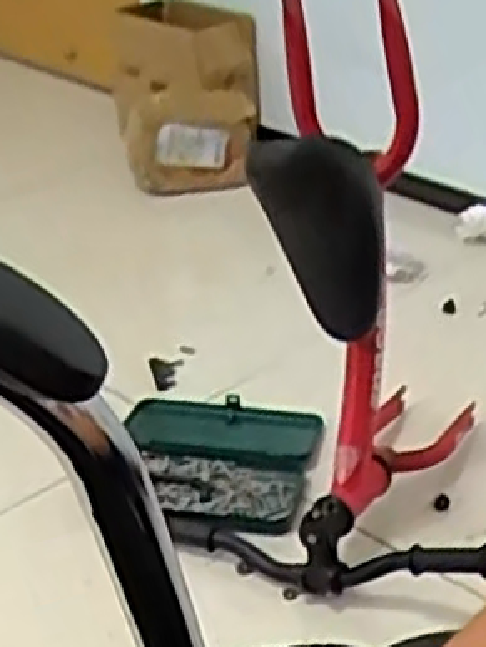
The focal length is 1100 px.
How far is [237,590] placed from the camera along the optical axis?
113.7 cm

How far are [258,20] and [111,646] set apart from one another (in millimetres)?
1338

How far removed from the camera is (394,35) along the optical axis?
109.6 centimetres

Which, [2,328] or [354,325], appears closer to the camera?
[2,328]

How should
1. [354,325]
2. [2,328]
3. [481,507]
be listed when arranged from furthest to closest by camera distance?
1. [481,507]
2. [354,325]
3. [2,328]

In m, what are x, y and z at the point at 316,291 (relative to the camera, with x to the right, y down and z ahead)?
(0.071, -0.029, 1.056)

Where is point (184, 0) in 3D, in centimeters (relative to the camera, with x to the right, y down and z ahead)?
(-9.6, -55.8, 205.5)

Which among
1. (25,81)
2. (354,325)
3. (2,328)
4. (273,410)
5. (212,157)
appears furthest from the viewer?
(25,81)

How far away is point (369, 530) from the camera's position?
1.202 metres

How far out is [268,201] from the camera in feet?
3.167

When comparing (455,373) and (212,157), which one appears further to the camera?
(212,157)

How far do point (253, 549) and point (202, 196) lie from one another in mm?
939

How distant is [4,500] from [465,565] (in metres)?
0.545

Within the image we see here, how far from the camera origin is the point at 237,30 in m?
2.069

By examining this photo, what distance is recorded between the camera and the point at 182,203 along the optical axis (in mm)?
1983

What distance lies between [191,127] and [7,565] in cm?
101.7

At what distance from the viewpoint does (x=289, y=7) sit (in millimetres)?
1113

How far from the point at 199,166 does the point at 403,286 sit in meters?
0.520

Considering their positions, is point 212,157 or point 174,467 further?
point 212,157

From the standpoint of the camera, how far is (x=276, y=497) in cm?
127.3

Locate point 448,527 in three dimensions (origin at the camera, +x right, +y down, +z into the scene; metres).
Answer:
(0.235, 0.232, 1.223)

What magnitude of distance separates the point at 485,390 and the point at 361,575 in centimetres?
44.4

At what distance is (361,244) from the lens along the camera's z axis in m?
1.093
